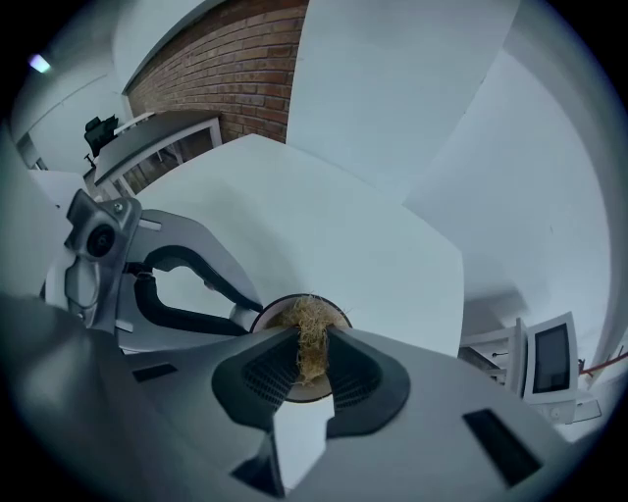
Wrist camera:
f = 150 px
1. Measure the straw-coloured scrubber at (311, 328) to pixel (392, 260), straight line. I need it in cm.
22.1
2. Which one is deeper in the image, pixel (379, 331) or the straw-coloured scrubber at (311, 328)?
pixel (379, 331)
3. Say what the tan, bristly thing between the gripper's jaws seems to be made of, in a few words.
Straw-like plant fibres
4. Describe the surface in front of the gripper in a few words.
A plain white tabletop
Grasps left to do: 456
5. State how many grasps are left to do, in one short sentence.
There are 456 grasps left to do.
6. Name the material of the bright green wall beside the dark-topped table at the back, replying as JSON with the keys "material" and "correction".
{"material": "brick", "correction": "The wall is reddish-brown, not bright green."}
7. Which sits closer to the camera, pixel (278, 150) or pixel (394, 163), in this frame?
pixel (394, 163)
